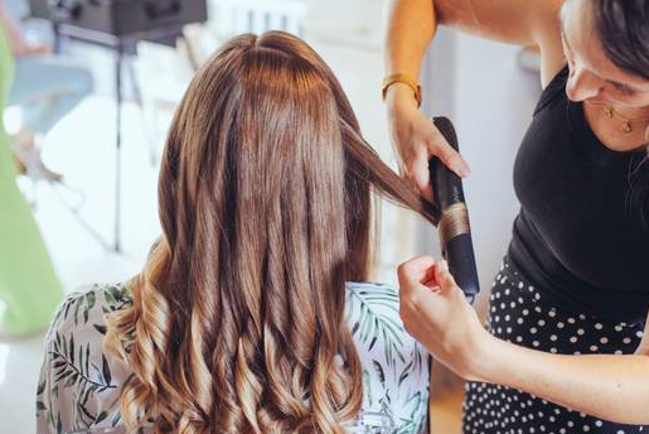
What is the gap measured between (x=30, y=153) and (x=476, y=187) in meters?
1.76

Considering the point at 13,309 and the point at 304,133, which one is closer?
the point at 304,133

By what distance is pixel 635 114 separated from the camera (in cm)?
97

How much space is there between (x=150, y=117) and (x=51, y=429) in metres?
3.15

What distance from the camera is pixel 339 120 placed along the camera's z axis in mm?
956

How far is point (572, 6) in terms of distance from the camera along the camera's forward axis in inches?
33.7

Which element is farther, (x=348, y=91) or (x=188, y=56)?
(x=188, y=56)

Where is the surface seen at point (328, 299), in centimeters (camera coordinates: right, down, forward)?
(0, 8, 99)

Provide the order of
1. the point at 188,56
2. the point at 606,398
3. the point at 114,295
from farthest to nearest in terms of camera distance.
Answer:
the point at 188,56
the point at 114,295
the point at 606,398

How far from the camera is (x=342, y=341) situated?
1.01 meters

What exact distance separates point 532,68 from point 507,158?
22 centimetres

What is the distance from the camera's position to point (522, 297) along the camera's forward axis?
1.13m

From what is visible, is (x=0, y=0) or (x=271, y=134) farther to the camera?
(x=0, y=0)

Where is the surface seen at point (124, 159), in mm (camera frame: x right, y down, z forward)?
(-822, -235, 3964)

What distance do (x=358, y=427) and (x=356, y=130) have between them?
0.30 meters

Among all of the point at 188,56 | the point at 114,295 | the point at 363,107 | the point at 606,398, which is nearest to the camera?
the point at 606,398

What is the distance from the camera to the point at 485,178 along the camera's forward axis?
2.22 meters

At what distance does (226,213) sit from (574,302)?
16.0 inches

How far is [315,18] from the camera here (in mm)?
2389

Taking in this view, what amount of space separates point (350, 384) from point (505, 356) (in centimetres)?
20

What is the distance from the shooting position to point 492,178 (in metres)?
2.23

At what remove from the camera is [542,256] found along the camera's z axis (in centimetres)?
109

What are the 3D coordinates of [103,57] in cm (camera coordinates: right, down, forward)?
(-108, -78, 472)
